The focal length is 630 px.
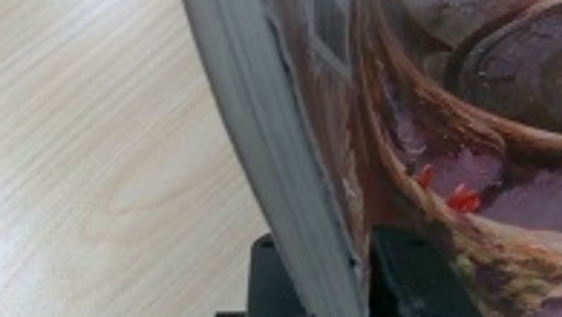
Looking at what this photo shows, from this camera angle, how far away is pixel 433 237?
0.532 ft

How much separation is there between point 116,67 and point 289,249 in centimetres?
21.2

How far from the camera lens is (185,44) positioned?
0.876ft

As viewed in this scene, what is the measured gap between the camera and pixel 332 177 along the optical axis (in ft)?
0.245

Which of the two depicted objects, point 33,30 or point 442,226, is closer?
point 442,226

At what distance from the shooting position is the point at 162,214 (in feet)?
0.660

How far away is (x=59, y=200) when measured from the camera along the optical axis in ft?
0.713

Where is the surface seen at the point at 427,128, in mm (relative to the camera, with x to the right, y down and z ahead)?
(44, -9, 189)

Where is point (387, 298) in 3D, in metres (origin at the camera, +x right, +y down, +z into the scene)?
(0.014, 0.019, 0.082)

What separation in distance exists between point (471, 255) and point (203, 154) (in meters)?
0.101

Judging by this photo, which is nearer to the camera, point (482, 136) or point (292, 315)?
point (292, 315)

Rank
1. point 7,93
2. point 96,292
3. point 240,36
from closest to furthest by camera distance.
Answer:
point 240,36, point 96,292, point 7,93

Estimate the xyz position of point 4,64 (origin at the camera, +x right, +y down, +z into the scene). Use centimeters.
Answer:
(-12.5, -4.1, 29.0)

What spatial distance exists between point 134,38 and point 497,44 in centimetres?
15.2

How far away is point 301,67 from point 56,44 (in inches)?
9.73

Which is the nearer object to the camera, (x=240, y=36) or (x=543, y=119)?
(x=240, y=36)

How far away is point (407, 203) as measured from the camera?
0.172 metres

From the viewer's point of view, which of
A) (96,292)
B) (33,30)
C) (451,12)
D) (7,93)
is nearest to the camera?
(96,292)

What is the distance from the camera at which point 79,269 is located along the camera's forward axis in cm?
19.2

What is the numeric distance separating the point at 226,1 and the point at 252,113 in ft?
0.038

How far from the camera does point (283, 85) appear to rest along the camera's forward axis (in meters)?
0.067

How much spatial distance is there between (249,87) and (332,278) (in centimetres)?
2.5

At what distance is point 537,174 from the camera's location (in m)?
0.170
